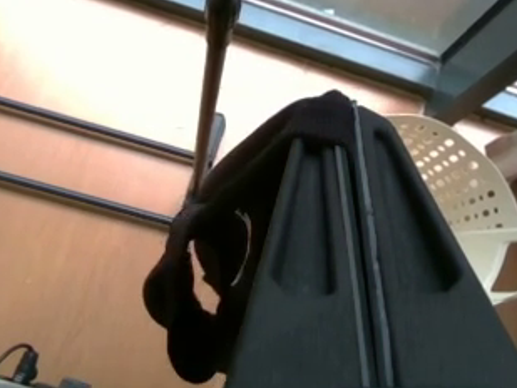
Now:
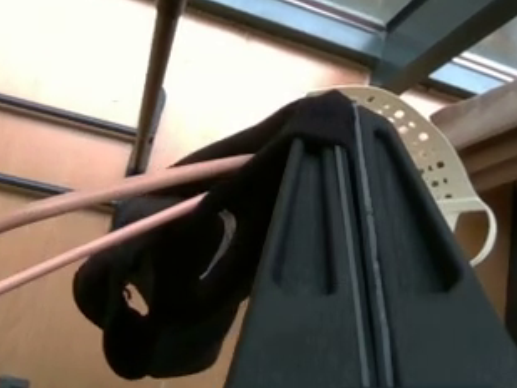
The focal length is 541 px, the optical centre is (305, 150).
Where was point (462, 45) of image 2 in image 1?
[516, 75]
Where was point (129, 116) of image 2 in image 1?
[190, 141]
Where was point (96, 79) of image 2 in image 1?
[163, 107]
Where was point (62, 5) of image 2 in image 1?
[136, 39]
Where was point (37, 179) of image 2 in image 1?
[106, 198]
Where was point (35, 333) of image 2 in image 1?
[99, 341]
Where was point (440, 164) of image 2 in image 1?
[491, 194]
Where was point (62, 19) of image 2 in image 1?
[136, 51]
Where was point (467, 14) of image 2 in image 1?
out of view
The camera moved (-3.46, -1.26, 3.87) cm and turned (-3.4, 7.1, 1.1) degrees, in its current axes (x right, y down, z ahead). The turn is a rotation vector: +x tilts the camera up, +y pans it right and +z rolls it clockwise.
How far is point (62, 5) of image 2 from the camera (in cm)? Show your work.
Same point in image 1: (136, 39)
Lens distortion: small
Corrected for the turn = (136, 39) rotated by (3.4, -7.1, -1.1) degrees = (53, 3)
Parallax in x = 53 - 62 = -9 px, too small to triangulate
Estimated depth ≈ 122.1 cm
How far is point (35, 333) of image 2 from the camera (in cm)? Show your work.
Same point in image 1: (99, 341)
Lens distortion: small
Corrected for the turn = (99, 341) rotated by (3.4, -7.1, -1.1) degrees = (27, 320)
Parallax in y = 320 - 333 = -13 px
Pixels from centre = 320 - 150 = 170 px
Depth = (focal length · move down - pixels from centre · move ahead) / parallax = (541 · (-1.26) - 170 · 3.87) / (-13) = (-681.66 - 657.9) / (-13) = -1339.56 / (-13) = 103.0 cm
